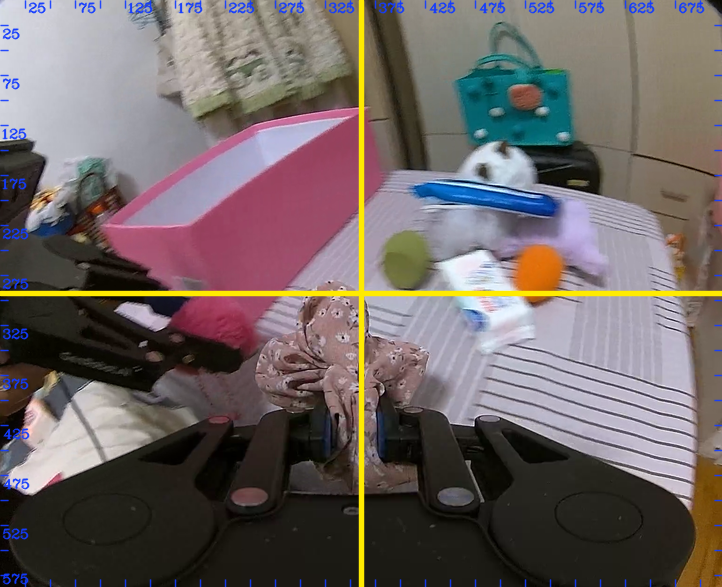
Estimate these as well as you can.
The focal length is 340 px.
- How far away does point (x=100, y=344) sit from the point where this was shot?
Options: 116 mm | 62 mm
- 116 mm
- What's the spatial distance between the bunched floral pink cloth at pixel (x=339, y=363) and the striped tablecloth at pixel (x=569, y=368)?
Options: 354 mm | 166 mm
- 166 mm
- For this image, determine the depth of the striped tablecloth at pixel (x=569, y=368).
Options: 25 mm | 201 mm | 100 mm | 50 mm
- 201 mm
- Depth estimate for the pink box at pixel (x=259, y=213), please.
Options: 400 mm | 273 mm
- 273 mm
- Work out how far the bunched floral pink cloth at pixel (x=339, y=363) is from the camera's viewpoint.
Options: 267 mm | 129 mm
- 129 mm
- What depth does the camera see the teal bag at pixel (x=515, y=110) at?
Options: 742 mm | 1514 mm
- 742 mm
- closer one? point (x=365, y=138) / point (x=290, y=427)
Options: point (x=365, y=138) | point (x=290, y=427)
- point (x=290, y=427)
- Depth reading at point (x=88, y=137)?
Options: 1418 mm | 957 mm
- 957 mm
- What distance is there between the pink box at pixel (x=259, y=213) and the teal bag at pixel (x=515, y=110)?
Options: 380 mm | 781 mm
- 781 mm
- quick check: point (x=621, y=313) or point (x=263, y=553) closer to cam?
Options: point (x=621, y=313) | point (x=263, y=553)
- point (x=263, y=553)
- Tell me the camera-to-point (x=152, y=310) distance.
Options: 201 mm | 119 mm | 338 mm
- 201 mm
